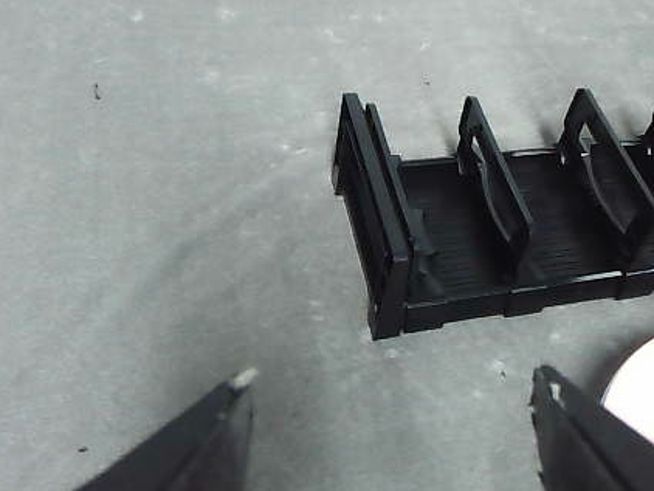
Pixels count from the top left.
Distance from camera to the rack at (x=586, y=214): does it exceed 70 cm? No.
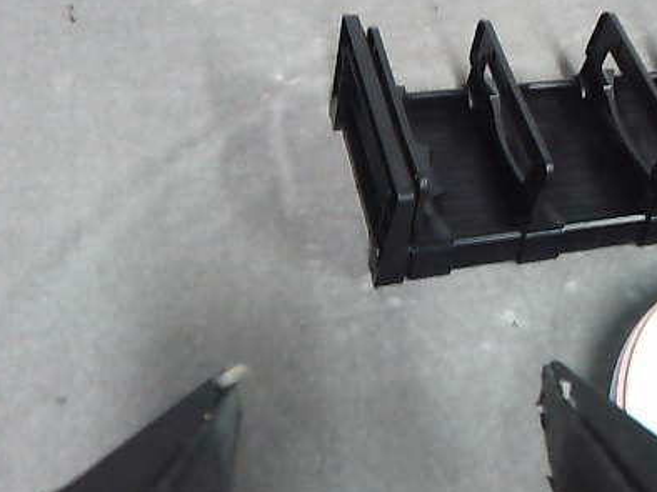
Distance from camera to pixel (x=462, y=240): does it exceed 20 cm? Yes.
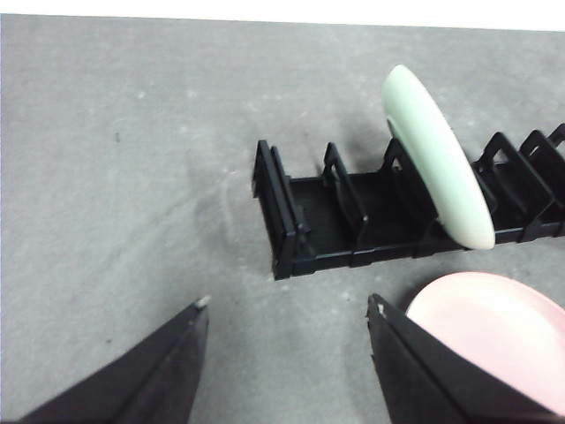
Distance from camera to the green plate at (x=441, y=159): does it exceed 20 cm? Yes.
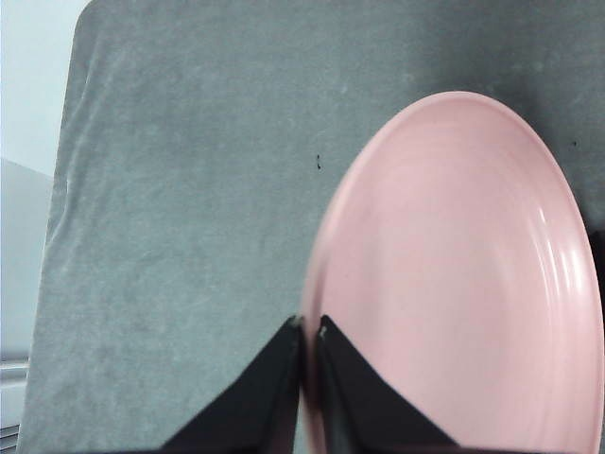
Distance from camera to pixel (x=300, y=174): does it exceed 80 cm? No.
